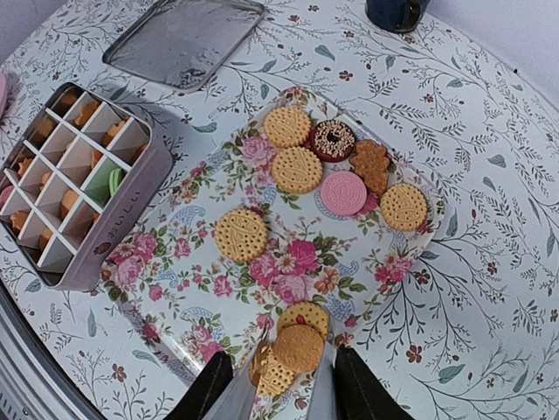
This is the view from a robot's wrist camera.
Operator: Which way should the end effector shift to line up with the pink box at pixel column 74, row 143, left or right? Answer in a sentence.
Robot: Pretty sure it's left.
Operator: Along the gripper frame's vertical axis, how far is the pink box at pixel column 74, row 143 from where the gripper points? Answer in a sentence.
Robot: Move 0.040 m up.
Operator: For the round tan cookie at pixel column 403, row 203, what's the left/right correction for the gripper? Tell me briefly.
Robot: Close to 0.116 m to the right.
